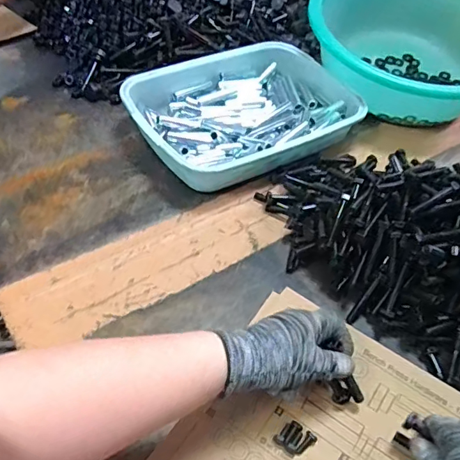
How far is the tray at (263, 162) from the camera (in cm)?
71.9
